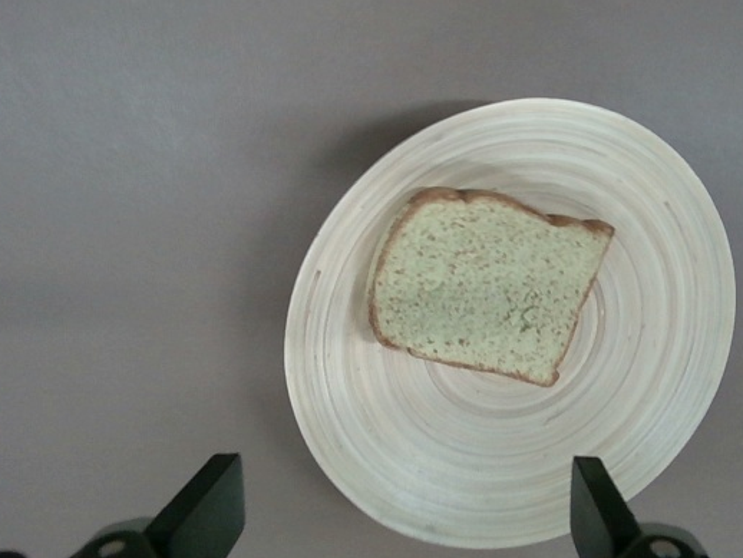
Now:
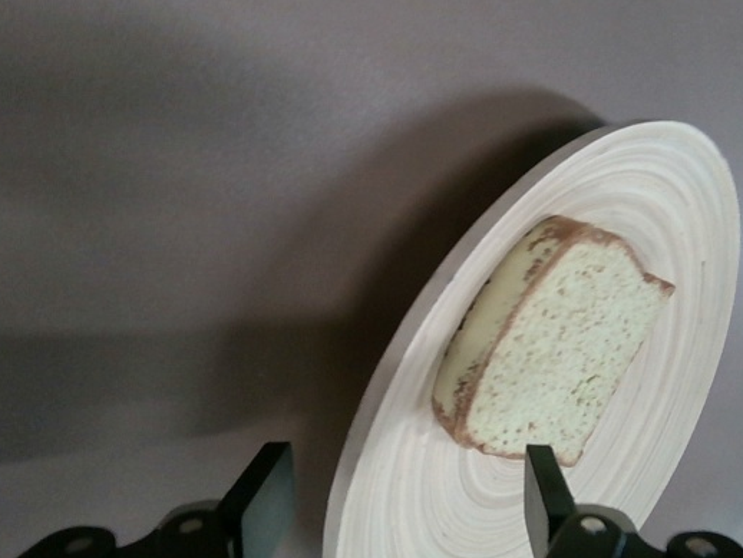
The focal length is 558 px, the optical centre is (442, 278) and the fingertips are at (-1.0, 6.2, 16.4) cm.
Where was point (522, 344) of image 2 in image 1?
[408, 276]
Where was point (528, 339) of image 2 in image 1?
[412, 272]
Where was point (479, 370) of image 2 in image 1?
[372, 293]
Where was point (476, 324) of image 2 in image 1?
[370, 265]
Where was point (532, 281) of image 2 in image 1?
[392, 232]
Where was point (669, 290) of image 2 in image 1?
[603, 231]
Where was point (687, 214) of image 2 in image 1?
[615, 165]
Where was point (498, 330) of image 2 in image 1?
[375, 266]
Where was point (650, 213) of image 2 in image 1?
[564, 170]
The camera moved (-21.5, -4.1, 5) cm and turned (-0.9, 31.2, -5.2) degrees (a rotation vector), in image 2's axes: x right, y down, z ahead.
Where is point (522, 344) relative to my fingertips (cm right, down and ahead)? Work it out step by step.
In image 1: (408, 276)
Lens distortion: small
With the camera's turn undone = (408, 276) rotated by (0.9, -31.2, 5.2) degrees = (57, 246)
Shift in x = 57 - 522 = -465 px
Pixels from centre = 57 - 442 = -385 px
Depth = (focal length * move right - pixels from centre * move ahead) / shift = (558 * (-21.5) - (-385) * 5) / (-465) = (-11997 - (-1925)) / (-465) = -10072 / (-465) = 21.7 cm
Right of the camera = (x - centre x) * depth / focal length = (522 - 442) * 21.7 / 558 = 3.1 cm
Down from the camera = (y - centre y) * depth / focal length = (344 - 278) * 21.7 / 558 = 2.6 cm
Offset = (right, down, depth) - fingertips = (3.1, 2.6, 21.7) - (-1.0, 6.2, 16.4) = (4.1, -3.6, 5.3) cm
Between the fingers? no
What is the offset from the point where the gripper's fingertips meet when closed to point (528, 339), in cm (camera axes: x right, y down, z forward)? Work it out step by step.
In image 1: (412, 272)
Lens distortion: small
With the camera's turn undone = (412, 272) rotated by (0.9, -31.2, 5.2) degrees = (63, 242)
Shift in x = 63 - 528 = -465 px
Pixels from centre = 63 - 442 = -379 px
Depth = (focal length * move right - pixels from centre * move ahead) / shift = (558 * (-21.5) - (-379) * 5) / (-465) = (-11997 - (-1895)) / (-465) = -10102 / (-465) = 21.7 cm
Right of the camera = (x - centre x) * depth / focal length = (528 - 442) * 21.7 / 558 = 3.3 cm
Down from the camera = (y - centre y) * depth / focal length = (339 - 278) * 21.7 / 558 = 2.4 cm
Offset = (right, down, depth) - fingertips = (3.3, 2.4, 21.7) - (-1.0, 6.2, 16.4) = (4.3, -3.8, 5.3) cm
Between the fingers? no
